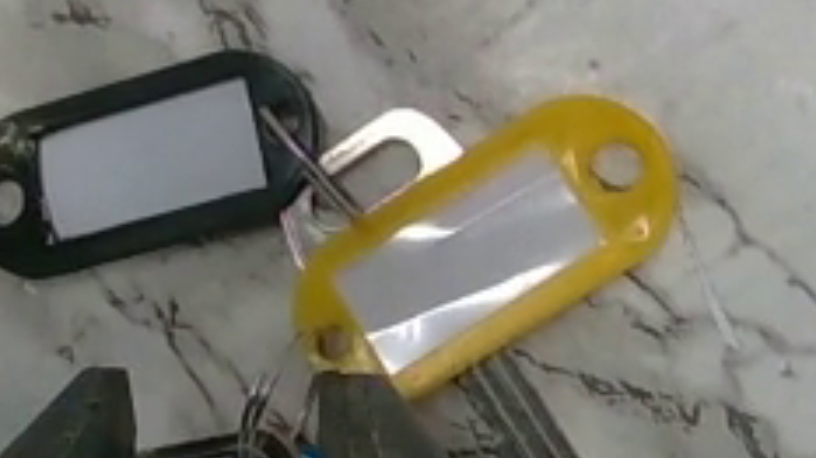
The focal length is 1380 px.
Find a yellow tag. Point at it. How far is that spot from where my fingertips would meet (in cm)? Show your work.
Where the fingertips would meet: at (223, 396), depth ~ 14.9 cm
Yellow tag: at (555, 204), depth ~ 16.2 cm
Ahead = object depth - fingertip depth = 16.2 - 14.9 = 1.3 cm
Right of the fingertips ~ 3.8 cm
Down from the fingertips ~ -2.1 cm
Total distance = sqrt(ahead**2 + right**2 + down**2) = sqrt(1.3**2 + 3.8**2 + (-2.1)**2) = 4.5 cm
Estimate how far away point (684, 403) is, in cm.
15.9
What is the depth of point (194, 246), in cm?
17.5
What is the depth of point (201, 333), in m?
0.174
